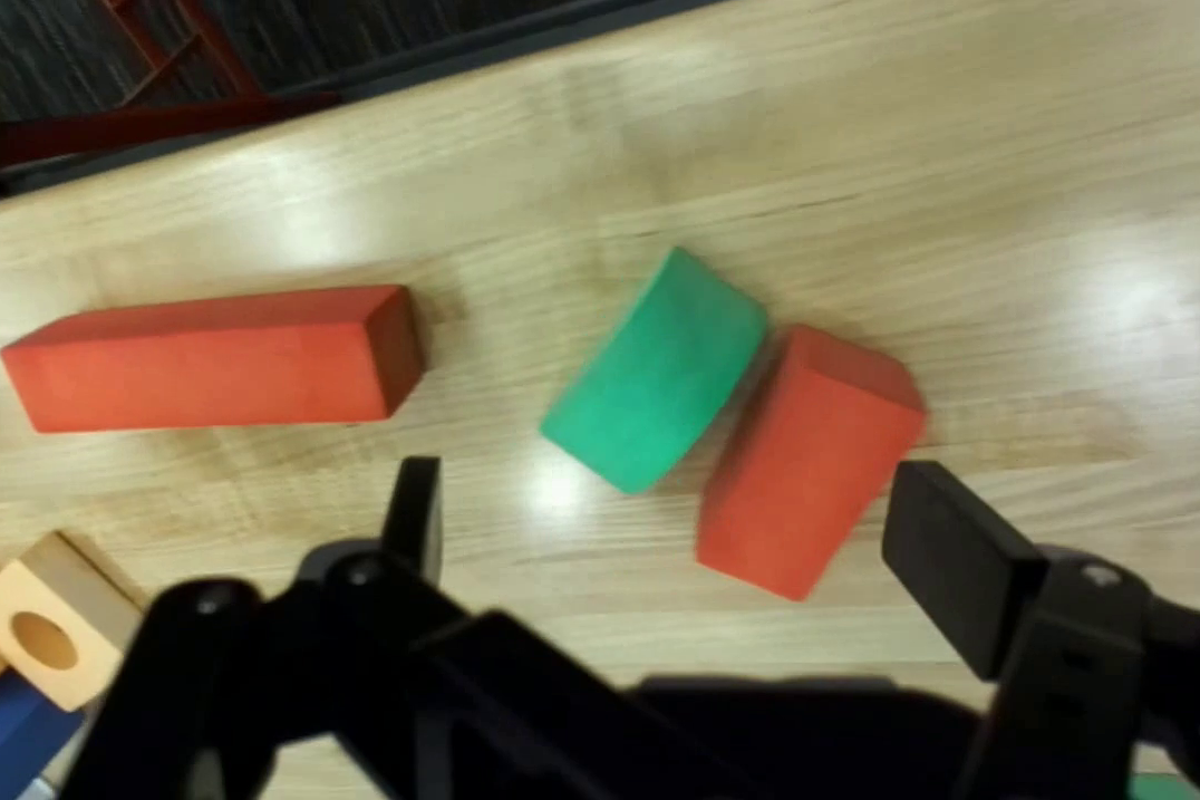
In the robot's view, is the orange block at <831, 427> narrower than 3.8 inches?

Yes.

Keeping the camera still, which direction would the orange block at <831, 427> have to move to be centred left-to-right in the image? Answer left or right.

left

